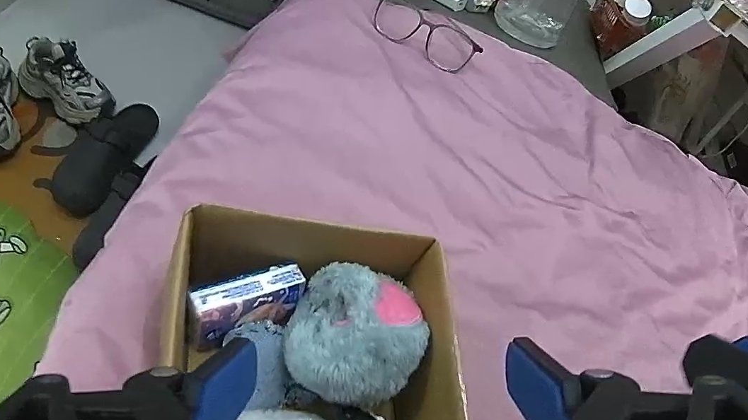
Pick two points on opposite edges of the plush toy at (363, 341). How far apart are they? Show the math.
Actual size ~ 8.0 cm
Endpoints: (295, 308), (416, 367)
Size in the image = sqrt((416 - 295)**2 + (367 - 308)**2) = 135 px
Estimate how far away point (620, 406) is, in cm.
8.5
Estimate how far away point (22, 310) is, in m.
0.689
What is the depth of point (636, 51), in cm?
77.3
